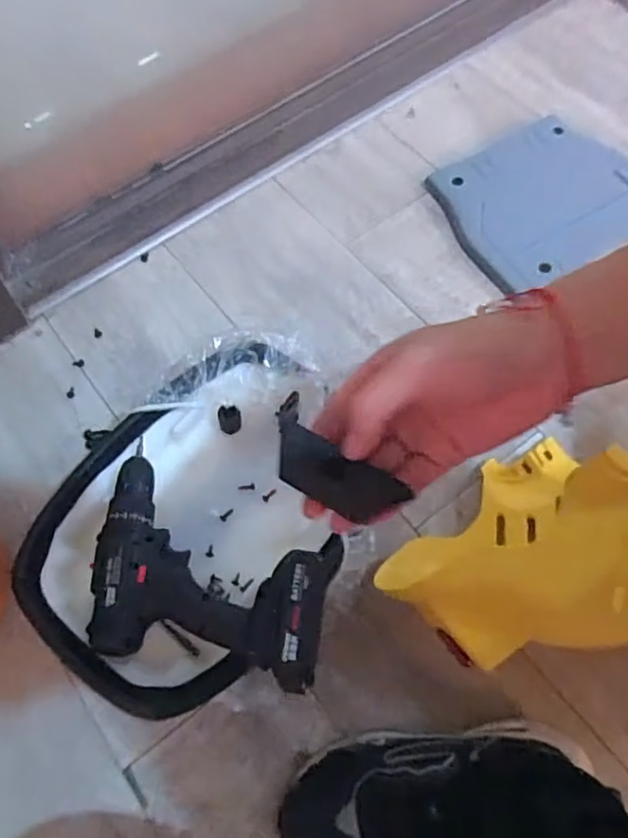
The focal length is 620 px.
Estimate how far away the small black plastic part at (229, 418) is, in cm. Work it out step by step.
Endpoints: (229, 405), (229, 435)
Actual size ~ 3.2 cm
Size in the image = 435 - 405 = 30 px
Depth = focal length * actual size / size in the image = 620 * 3.2 / 30 = 66.1 cm
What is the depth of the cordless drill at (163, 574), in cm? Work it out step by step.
Endpoints: (95, 549), (326, 595)
Actual size ~ 21.0 cm
Size in the image = sqrt((326 - 95)**2 + (595 - 549)**2) = 236 px
Depth = focal length * actual size / size in the image = 620 * 21.0 / 236 = 55.2 cm
